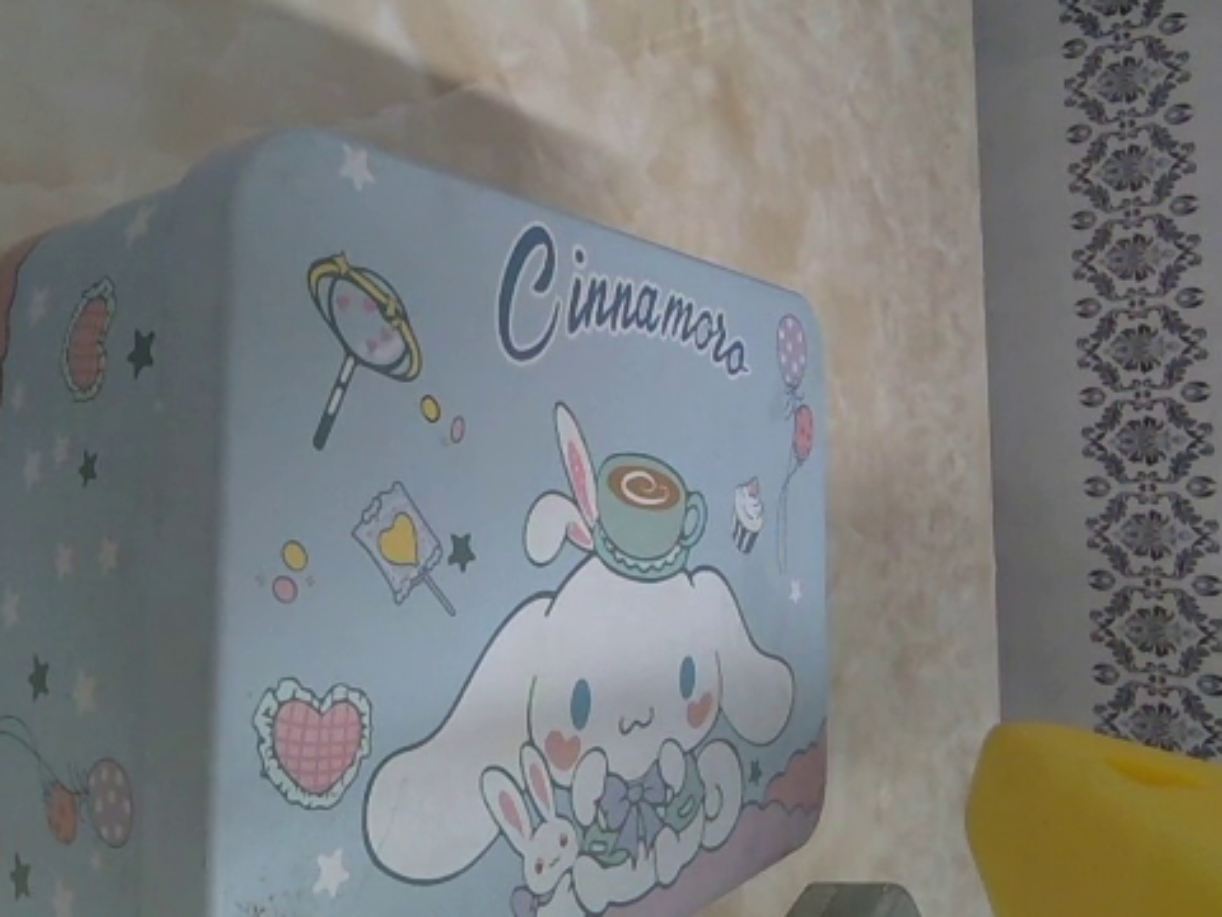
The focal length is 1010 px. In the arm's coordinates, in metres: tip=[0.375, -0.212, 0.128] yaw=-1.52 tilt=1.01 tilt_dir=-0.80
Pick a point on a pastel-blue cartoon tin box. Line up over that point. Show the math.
Pastel-blue cartoon tin box: at (400, 661)
Going straight down, the gripper lands at: (207, 713)
Gap right in the image ≈ 0.027 m
Gap up in the image ≈ 0.004 m
Image right, in the arm's axes = (cos(yaw), sin(yaw)) = (cos(-1.52), sin(-1.52)) = (0.051, -0.999)
Image up, in the arm's axes = (-sin(yaw), cos(yaw)) = (0.999, 0.051)
Move = gap right × image right + gap up × image up = 0.027 × (0.051, -0.999) + 0.004 × (0.999, 0.051) = (0.005, -0.027) m
Goal = tip + move = (0.375, -0.212) + (0.005, -0.027) = (0.380, -0.239) m
Length of the move = √(0.005² + (-0.027)²) = 0.027 m
Already lined up (within 0.02 m)? 0.027 ≥ 0.02, so no
